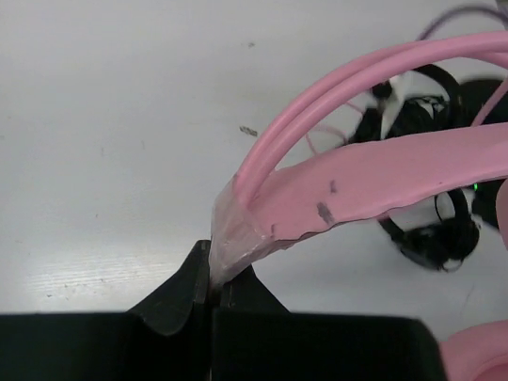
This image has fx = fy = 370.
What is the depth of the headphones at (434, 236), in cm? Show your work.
Real size ≈ 12.1 cm
Edges: (401, 251), (472, 221)
Apparent size = √((472 - 401)² + (251 - 221)²) = 77 px
Depth = focal length × real size / apparent size = 370 × 12.1 / 77 = 58.1 cm
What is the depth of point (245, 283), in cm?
9.8
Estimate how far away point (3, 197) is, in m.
0.550
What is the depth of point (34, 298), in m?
0.525
